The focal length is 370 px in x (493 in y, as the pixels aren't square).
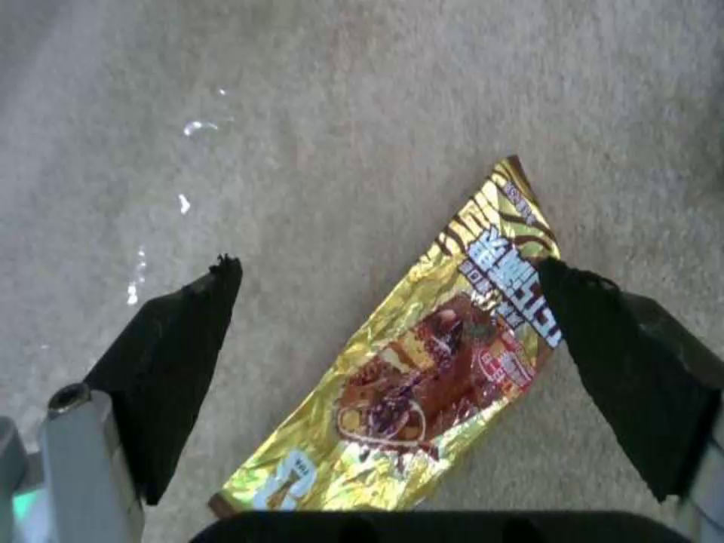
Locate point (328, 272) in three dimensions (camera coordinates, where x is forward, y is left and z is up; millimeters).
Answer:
(220, 21, 0)

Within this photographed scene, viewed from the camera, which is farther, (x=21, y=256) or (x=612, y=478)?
(x=21, y=256)

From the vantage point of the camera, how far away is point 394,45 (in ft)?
0.75

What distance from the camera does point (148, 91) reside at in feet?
0.86

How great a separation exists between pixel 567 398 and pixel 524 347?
0.108 feet

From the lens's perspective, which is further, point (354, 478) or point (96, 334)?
point (96, 334)

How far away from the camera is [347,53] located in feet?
0.77

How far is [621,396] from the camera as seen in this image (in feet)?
0.29

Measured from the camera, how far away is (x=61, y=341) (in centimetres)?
25.4

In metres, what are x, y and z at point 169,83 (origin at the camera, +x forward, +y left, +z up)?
(0.261, 0.139, 0.102)

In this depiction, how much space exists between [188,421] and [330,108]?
180mm

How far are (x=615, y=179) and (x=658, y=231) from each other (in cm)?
2.9

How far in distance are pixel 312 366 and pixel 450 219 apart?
0.337ft

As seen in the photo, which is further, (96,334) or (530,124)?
(96,334)

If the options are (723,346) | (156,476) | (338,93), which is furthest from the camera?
(338,93)

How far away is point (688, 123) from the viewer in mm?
190

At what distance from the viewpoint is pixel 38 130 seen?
0.28 meters

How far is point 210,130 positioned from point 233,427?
0.15m

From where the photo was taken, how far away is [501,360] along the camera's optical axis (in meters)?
0.18

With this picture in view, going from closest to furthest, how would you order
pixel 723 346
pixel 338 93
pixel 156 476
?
pixel 156 476, pixel 723 346, pixel 338 93

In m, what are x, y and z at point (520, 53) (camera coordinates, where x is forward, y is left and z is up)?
(0.212, -0.092, 0.096)

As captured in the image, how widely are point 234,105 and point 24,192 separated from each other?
17.7 centimetres

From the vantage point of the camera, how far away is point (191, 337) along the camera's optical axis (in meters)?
0.09
